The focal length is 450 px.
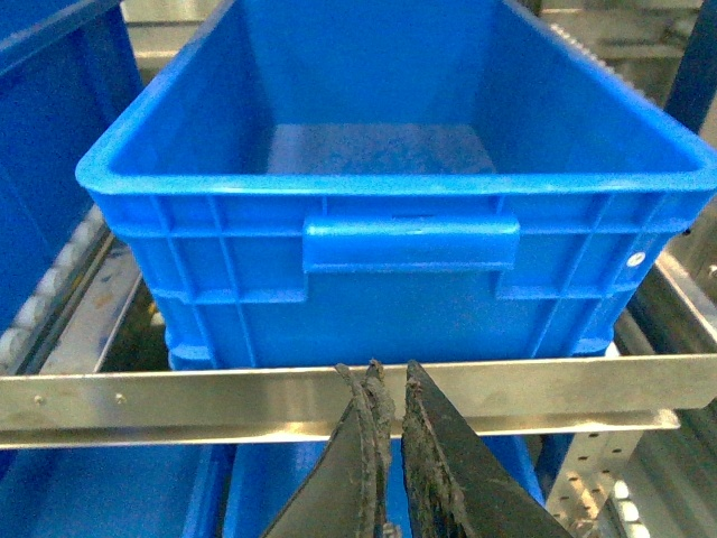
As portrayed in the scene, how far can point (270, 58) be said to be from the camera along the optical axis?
1.839 ft

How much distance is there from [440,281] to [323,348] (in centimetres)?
9.3

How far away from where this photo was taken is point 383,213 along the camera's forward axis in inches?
8.56

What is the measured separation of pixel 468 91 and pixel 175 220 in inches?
19.38

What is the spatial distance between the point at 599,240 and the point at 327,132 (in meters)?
0.439

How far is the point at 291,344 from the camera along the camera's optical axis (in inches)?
11.55

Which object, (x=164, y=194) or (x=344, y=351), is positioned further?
(x=344, y=351)

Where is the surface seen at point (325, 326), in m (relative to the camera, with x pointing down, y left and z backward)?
(0.033, 0.020, -0.280)

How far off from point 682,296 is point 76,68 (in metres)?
0.612

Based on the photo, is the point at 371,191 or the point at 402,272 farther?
the point at 402,272

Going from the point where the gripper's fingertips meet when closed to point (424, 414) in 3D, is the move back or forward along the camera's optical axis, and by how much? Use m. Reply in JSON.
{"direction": "back", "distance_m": 0.021}

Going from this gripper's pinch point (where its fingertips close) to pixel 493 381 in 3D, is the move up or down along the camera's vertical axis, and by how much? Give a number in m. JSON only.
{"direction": "down", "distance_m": 0.053}

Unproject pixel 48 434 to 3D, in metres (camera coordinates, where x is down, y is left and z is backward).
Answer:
(0.127, 0.246, -0.352)

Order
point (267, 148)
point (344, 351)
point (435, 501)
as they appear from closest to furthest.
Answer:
point (435, 501)
point (344, 351)
point (267, 148)

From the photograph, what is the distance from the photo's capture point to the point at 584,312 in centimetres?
28.2

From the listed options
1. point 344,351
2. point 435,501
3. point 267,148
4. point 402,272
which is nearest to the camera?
point 435,501

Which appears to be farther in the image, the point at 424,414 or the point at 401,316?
the point at 401,316

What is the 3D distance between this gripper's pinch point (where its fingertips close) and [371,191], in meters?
0.121

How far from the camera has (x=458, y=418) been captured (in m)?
0.079

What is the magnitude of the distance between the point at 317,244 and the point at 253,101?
0.431 m

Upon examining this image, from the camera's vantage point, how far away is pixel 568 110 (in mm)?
357

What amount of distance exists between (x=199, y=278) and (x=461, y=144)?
1.448 ft

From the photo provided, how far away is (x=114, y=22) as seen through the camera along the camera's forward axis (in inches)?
20.98

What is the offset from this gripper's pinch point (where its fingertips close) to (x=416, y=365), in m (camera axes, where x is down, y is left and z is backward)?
(-0.001, -0.006, -0.005)

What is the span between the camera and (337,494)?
62 millimetres

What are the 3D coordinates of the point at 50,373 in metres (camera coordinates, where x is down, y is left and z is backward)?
(0.072, 0.221, -0.318)

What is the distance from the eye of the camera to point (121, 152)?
0.234 metres
